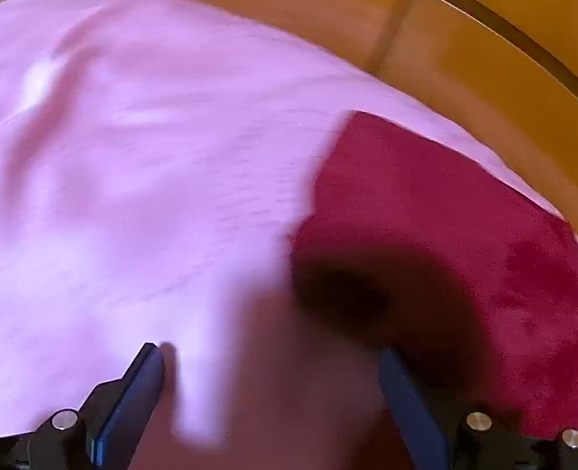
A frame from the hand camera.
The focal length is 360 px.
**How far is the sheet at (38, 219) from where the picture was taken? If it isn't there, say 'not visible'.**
12.1 cm

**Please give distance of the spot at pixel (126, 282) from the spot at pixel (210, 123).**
12.4 cm

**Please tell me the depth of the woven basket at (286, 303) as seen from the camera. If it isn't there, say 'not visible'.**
not visible

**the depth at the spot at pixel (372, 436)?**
11.3 cm

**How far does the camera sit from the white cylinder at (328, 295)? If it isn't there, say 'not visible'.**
not visible

